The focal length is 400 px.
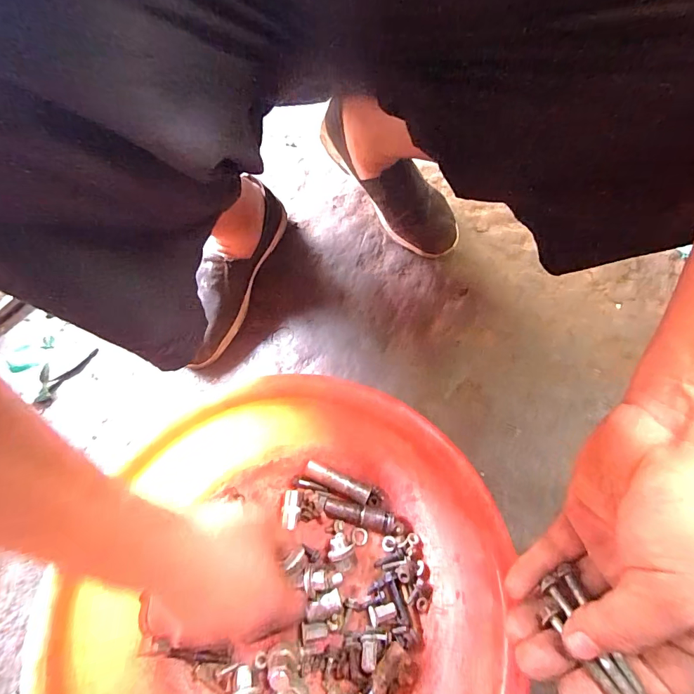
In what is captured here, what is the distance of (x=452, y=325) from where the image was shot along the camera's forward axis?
0.561m

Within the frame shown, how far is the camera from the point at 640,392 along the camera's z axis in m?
0.205

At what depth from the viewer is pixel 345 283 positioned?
59.8 cm

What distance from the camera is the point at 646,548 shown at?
173mm

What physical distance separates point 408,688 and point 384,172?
60.0 cm

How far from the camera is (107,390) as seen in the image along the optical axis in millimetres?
531

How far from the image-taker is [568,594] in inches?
9.00

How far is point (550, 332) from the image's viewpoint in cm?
54.7

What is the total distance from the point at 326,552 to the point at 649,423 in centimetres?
34.3

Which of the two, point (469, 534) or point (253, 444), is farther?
point (253, 444)

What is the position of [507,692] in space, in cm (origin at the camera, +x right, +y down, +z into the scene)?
(11.7, 25.2, 29.4)

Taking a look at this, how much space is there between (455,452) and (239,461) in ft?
0.781

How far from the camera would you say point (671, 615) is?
0.165 metres

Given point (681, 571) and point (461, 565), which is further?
point (461, 565)

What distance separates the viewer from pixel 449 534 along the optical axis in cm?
39.6

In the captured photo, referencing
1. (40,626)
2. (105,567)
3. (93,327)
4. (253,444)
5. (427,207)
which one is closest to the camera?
(105,567)

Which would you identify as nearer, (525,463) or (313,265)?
(525,463)

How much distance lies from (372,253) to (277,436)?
320mm

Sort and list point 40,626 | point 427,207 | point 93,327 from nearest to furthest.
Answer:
point 93,327, point 40,626, point 427,207

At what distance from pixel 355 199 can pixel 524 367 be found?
0.377 meters

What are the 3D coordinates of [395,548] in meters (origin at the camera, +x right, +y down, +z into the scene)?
(0.052, 0.214, 0.426)

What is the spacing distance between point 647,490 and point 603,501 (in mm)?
45

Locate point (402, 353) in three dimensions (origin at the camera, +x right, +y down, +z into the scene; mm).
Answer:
(75, 9, 543)
